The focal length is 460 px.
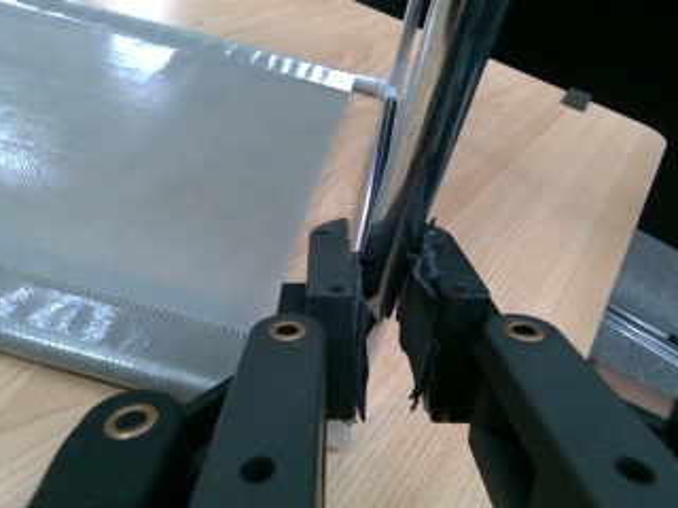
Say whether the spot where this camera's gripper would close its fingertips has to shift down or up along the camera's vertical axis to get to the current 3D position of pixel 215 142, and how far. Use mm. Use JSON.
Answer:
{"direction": "up", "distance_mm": 67}

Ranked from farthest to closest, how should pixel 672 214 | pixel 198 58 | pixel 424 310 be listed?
pixel 672 214
pixel 198 58
pixel 424 310

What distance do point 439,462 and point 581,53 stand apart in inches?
40.63

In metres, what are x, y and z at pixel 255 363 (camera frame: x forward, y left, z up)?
(0.066, 0.012, -0.016)

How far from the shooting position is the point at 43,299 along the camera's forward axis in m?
0.15

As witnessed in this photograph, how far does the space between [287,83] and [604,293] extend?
0.765 ft

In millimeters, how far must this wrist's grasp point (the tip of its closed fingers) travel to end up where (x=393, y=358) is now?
61

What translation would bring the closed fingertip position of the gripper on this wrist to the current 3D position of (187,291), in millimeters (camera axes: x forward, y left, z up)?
(56, 64, -6)

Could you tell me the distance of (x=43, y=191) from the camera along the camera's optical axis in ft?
0.63

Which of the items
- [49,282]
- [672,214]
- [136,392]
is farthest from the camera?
[672,214]

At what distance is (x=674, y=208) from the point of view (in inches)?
42.31

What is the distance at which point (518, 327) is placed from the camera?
7.6cm

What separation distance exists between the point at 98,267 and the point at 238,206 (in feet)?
0.22

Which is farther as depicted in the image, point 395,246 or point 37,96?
point 37,96

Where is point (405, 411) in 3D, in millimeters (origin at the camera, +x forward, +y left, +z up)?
(152, -22, -52)

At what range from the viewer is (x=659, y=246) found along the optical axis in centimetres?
158.5

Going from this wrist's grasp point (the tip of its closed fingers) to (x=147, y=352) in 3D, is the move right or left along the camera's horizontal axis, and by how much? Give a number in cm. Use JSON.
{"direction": "left", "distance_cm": 7.0}

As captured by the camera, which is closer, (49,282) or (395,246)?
(395,246)

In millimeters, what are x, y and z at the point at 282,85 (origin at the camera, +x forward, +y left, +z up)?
(312, 38, 115)

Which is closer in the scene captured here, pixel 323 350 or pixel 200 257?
pixel 323 350

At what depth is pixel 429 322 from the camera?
0.271 ft

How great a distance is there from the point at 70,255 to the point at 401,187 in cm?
14.0

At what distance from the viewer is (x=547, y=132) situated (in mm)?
352

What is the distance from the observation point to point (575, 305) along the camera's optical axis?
208 mm

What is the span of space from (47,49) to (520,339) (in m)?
0.33

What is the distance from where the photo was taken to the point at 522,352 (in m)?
0.07

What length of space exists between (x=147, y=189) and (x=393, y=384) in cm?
13.7
